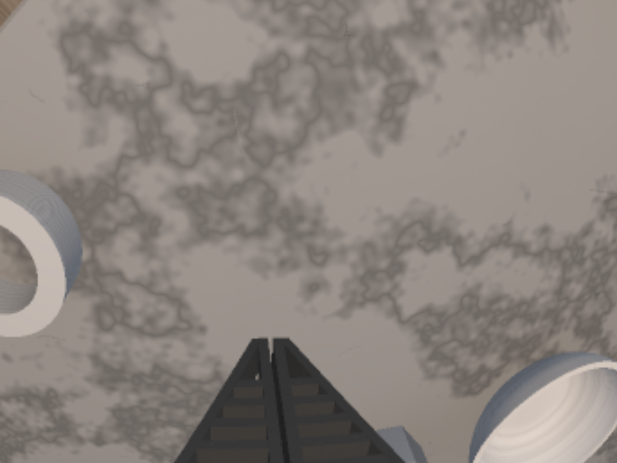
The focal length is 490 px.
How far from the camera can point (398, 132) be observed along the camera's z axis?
141 mm

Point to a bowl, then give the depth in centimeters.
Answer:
[545, 422], 20.8 centimeters

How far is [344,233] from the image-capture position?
5.97 inches

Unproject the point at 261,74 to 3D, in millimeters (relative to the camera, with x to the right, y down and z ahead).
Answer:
(-12, -43, 127)

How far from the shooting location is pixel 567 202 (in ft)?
0.533

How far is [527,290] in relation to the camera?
176mm

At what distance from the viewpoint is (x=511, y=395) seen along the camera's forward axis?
0.554 feet

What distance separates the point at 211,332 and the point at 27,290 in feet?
0.206

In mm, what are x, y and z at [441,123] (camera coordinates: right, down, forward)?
(41, -32, 142)

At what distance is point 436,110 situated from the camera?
140mm

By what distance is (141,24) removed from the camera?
11.6cm

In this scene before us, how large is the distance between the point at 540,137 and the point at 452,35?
48 millimetres

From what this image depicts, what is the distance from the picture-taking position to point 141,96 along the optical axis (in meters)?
0.124

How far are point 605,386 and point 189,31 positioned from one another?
0.220 m
